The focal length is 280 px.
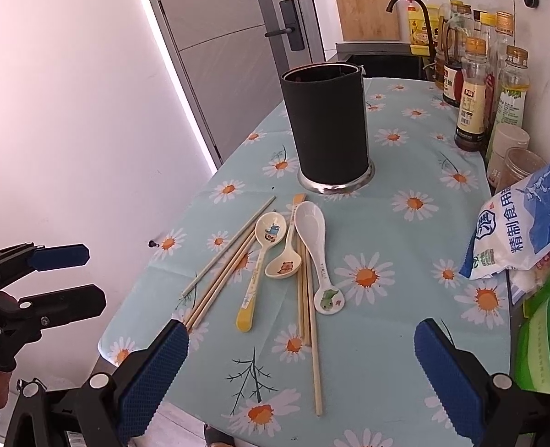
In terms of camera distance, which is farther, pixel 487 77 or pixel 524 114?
pixel 487 77

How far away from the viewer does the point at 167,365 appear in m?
0.09

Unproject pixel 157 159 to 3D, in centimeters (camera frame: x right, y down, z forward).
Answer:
(-72.1, -39.7, 158.8)

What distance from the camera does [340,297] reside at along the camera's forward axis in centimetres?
26.9

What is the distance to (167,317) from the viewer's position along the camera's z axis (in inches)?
12.21

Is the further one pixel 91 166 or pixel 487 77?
pixel 91 166

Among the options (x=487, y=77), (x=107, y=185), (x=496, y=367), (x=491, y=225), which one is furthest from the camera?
(x=107, y=185)

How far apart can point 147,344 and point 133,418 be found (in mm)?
266

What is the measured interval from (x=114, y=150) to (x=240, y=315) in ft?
4.64

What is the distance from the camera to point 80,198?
46.02 inches

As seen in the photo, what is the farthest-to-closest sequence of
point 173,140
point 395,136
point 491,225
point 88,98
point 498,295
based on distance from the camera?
point 173,140 > point 88,98 > point 395,136 > point 491,225 > point 498,295

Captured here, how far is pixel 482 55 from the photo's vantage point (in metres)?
0.28

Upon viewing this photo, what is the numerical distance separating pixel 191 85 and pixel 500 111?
1.69 m

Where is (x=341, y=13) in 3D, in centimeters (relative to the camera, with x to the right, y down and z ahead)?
(26.1, -92.3, 94.4)

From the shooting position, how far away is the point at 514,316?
19.3cm

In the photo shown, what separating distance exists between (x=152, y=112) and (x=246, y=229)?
147.5 centimetres

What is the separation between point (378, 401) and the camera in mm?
189

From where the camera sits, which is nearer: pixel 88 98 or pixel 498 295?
pixel 498 295

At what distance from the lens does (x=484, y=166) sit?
34.4 centimetres

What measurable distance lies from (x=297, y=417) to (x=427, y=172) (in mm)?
365

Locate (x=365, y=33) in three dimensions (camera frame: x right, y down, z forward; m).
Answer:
(0.366, -0.838, 0.976)

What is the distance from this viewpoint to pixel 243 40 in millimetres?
1249

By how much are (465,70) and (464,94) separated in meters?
0.04
